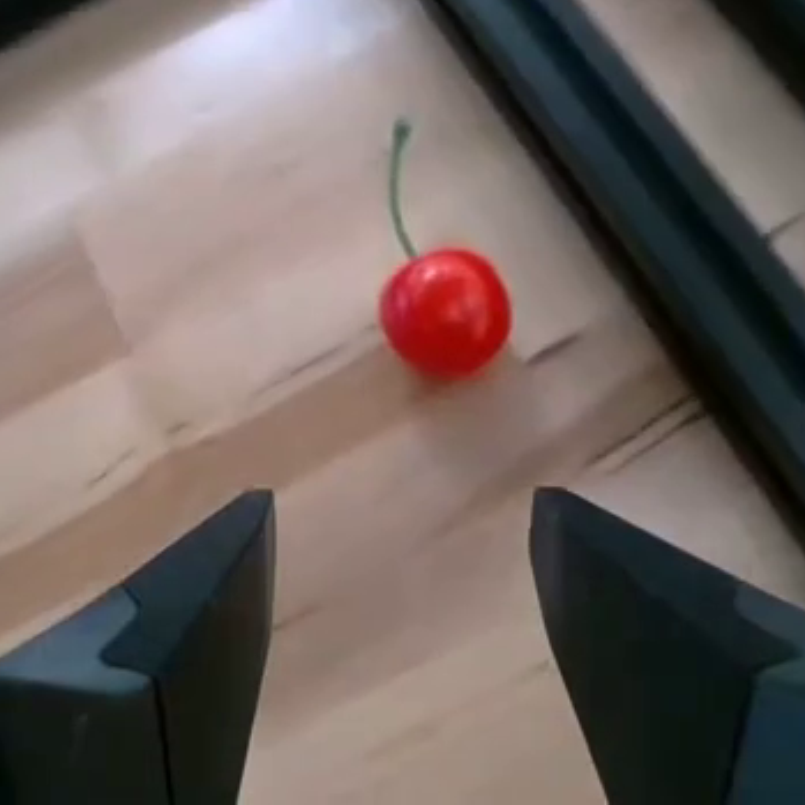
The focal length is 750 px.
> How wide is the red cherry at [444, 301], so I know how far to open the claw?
1.0 in
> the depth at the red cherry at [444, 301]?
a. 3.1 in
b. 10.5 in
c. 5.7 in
c.
